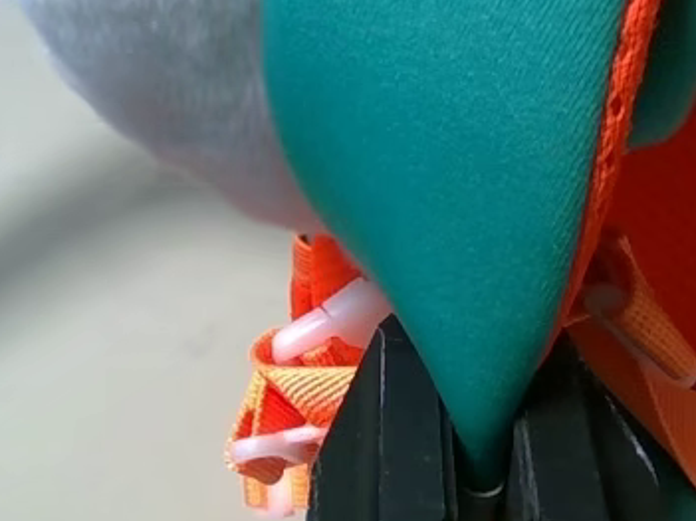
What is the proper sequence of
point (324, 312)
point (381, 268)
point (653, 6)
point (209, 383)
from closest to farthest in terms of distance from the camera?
point (653, 6)
point (381, 268)
point (324, 312)
point (209, 383)

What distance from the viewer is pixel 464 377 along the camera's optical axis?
0.291 feet

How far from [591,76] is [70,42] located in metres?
0.07

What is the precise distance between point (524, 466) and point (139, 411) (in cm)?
28.5

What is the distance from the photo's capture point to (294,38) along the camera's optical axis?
8.6 centimetres

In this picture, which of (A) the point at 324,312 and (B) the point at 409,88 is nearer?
(B) the point at 409,88

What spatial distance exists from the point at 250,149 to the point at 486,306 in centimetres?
4.3

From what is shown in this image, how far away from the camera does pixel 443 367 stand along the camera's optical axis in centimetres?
9.0

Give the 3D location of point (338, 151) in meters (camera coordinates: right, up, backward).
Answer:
(-0.001, 0.012, -0.089)

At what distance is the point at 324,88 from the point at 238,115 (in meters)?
0.02

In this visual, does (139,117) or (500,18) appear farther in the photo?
(139,117)

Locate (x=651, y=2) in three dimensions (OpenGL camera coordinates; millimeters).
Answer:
(27, 23, -67)

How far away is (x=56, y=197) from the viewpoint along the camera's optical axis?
0.49 metres

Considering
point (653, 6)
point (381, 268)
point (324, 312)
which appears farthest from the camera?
point (324, 312)

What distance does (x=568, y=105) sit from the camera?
0.07m

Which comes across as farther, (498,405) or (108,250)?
(108,250)

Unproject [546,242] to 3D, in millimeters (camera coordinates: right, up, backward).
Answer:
(20, 2, -77)

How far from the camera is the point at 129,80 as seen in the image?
0.10 m

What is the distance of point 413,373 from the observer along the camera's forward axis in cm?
9.6

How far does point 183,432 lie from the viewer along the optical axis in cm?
32.5

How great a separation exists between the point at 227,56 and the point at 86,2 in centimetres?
1.8

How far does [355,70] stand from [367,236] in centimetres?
2.0

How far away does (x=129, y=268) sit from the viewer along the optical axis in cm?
42.1
